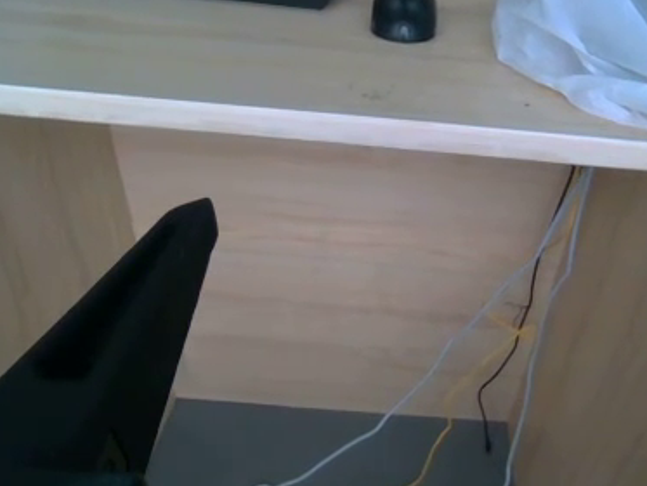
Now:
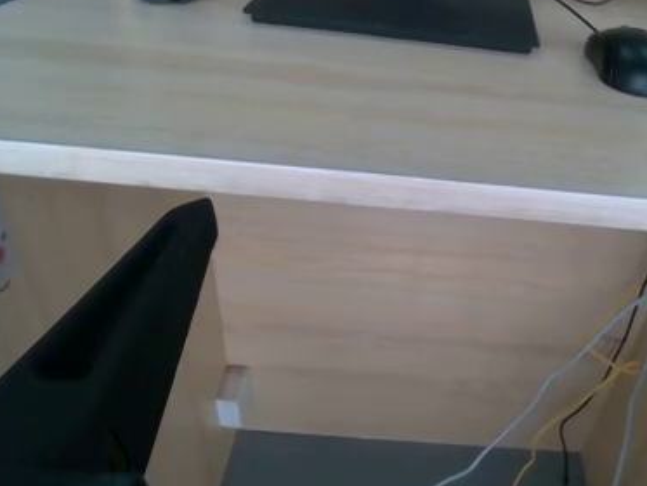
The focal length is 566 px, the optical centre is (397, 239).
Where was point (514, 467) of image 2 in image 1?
[431, 435]
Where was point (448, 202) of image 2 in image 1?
[154, 117]
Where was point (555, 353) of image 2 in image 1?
[465, 321]
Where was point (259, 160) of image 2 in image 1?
out of view
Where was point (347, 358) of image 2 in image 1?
[268, 326]
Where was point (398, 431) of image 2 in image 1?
[326, 400]
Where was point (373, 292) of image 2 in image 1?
[284, 259]
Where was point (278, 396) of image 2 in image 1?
[208, 364]
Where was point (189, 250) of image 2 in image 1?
on the gripper
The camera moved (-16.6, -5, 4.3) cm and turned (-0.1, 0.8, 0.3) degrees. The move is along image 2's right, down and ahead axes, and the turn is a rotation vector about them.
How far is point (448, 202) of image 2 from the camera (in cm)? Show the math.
Same point in image 1: (154, 117)
Lens distortion: small
Corrected for the turn = (154, 117) rotated by (0.1, -0.8, -0.3) degrees = (144, 117)
Parallax in x = 144 - 448 = -304 px
Pixels from centre = 144 - 397 = -253 px
Depth = (focal length · move right - pixels from centre · move ahead) / parallax = (566 · (-16.6) - (-253) · 4.3) / (-304) = (-9395.6 - (-1087.9)) / (-304) = -8307.7 / (-304) = 27.3 cm
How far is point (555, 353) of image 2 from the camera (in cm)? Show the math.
Same point in image 1: (465, 321)
Lens distortion: small
Corrected for the turn = (465, 321) rotated by (0.1, -0.8, -0.3) degrees = (457, 320)
Parallax in x = 457 - 555 = -98 px
Pixels from centre = 457 - 397 = 60 px
Depth = (focal length · move right - pixels from centre · move ahead) / parallax = (566 · (-16.6) - 60 · 4.3) / (-98) = (-9395.6 - 258) / (-98) = -9653.6 / (-98) = 98.5 cm
